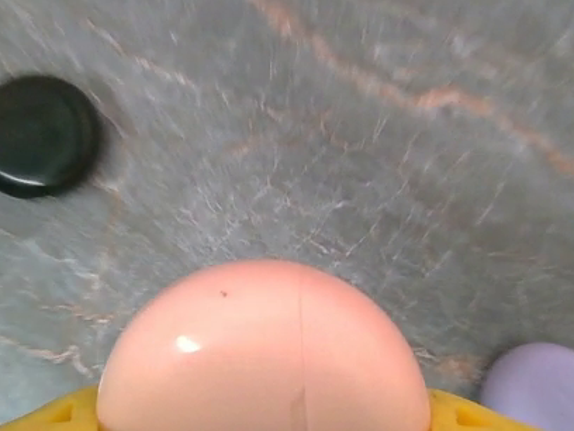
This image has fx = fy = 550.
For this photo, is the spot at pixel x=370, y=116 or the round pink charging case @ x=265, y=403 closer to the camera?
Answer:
round pink charging case @ x=265, y=403
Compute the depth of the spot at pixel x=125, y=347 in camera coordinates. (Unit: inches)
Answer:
3.0
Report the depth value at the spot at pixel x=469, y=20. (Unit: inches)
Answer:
9.7
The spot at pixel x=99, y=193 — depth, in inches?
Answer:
8.6
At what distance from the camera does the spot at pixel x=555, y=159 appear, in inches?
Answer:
9.5
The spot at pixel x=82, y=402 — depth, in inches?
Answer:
3.3
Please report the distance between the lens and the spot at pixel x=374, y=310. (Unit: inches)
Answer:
3.2
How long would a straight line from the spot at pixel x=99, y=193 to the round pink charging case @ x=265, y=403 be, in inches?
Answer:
6.6
